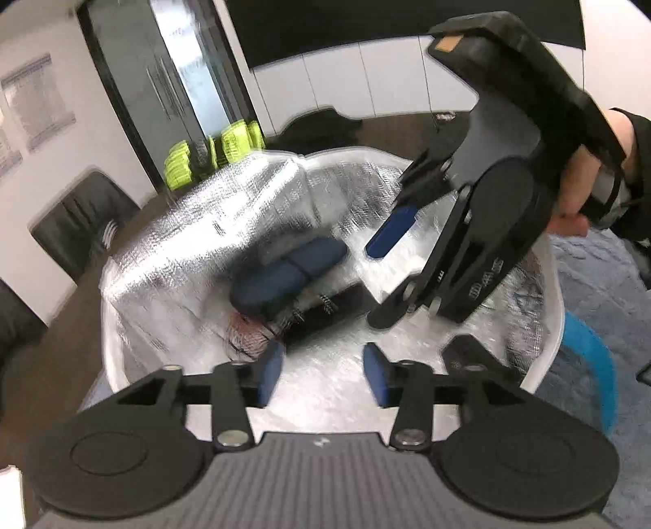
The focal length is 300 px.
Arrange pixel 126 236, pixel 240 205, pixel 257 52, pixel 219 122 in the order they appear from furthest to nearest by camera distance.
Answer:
pixel 219 122 → pixel 257 52 → pixel 126 236 → pixel 240 205

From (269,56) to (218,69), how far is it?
59.0 centimetres

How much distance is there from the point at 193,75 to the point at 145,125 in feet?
2.47

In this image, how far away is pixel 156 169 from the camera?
262.2 centimetres

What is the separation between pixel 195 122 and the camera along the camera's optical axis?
7.690 feet

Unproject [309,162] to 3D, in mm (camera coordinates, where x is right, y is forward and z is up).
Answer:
(-20, 339, 134)

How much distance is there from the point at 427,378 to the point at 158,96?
3100 mm

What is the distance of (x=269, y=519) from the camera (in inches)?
1.53

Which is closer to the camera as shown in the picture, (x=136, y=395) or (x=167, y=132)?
(x=136, y=395)

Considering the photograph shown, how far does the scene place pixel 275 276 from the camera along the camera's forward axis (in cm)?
30.8

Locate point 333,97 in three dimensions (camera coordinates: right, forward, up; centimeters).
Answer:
(4.3, 183.9, 123.6)

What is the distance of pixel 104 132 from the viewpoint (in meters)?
2.09

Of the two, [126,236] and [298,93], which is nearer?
[126,236]

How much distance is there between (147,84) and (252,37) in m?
1.26

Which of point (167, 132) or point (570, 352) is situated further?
point (167, 132)

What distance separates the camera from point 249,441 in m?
0.06

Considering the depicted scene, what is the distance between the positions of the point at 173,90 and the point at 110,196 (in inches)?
67.79

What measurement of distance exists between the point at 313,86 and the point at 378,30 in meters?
0.62

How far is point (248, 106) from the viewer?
2.07m

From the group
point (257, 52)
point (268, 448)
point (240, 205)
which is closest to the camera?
point (268, 448)

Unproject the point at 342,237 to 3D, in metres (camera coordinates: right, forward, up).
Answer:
(0.020, 0.380, 0.050)

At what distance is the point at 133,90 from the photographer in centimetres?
205.2

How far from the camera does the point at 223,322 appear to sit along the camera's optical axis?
1.008ft
